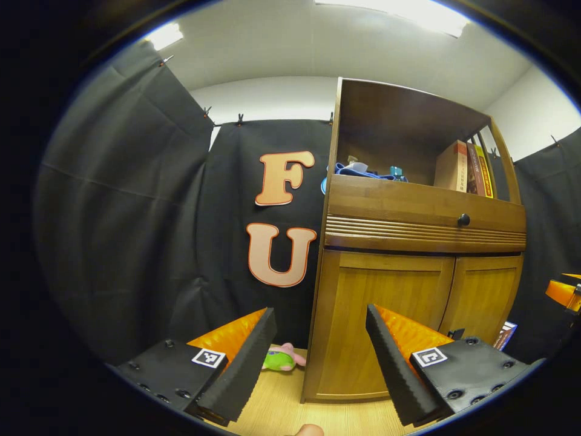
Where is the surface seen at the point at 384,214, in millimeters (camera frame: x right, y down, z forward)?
(170, -9, 322)

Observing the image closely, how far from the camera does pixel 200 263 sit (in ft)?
2.74

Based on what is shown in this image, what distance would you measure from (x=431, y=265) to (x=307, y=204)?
0.61 meters

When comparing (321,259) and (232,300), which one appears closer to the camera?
(321,259)

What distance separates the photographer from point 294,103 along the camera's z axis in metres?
1.08

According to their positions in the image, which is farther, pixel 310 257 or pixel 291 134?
pixel 291 134

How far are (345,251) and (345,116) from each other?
2.039ft

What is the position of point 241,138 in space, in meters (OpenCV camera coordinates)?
(-0.301, -0.515, 1.018)

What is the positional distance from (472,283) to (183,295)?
1028 millimetres

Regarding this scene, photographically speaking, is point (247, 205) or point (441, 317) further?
point (247, 205)

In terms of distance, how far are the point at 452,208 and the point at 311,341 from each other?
426 millimetres

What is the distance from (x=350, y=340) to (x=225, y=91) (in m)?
1.99

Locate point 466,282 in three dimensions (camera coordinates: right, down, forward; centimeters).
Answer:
(37.4, 16.2, 26.5)

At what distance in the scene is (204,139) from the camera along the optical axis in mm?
932

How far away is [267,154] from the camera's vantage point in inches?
37.21

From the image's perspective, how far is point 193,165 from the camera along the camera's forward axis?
33.40 inches

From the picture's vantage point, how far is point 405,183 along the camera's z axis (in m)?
0.33

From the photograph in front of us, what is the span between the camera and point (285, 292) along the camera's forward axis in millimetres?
817

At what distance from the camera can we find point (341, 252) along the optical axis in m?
0.33

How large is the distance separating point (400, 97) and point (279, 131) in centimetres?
66.8

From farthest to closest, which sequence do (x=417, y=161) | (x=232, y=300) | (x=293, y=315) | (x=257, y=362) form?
(x=232, y=300) → (x=293, y=315) → (x=417, y=161) → (x=257, y=362)

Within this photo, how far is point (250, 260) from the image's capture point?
0.87m

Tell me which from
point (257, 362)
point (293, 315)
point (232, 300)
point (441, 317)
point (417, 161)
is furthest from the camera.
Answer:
point (232, 300)
